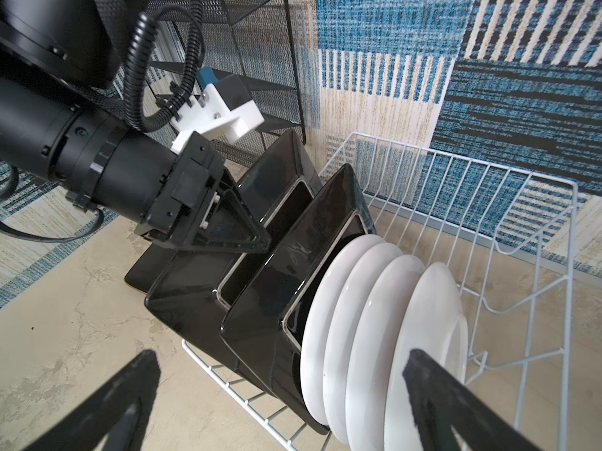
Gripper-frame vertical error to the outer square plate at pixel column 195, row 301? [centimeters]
It's 6.1 centimeters down in the gripper's frame.
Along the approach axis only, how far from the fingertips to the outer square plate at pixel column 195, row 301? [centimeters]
Approx. 9.9 centimeters.
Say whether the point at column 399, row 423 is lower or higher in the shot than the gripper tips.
The point at column 399, row 423 is lower in the shot.
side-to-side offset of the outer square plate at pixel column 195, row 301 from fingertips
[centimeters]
It's 7.4 centimeters left.
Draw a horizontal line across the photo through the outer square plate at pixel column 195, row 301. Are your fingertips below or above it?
The fingertips appear below the outer square plate at pixel column 195, row 301 in the photo.
